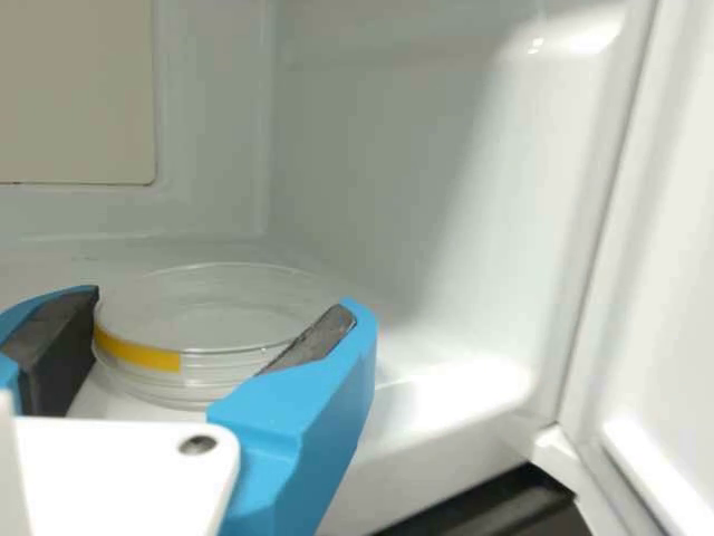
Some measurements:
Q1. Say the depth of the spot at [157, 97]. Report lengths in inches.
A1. It's about 13.2 in away.

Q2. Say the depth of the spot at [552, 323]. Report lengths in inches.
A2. It's about 8.2 in away.

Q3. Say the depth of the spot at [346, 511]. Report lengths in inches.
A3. It's about 7.0 in away.

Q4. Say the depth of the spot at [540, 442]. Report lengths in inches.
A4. It's about 8.6 in away.

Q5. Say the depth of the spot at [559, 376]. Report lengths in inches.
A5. It's about 8.5 in away.

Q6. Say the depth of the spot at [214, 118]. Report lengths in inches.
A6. It's about 14.2 in away.

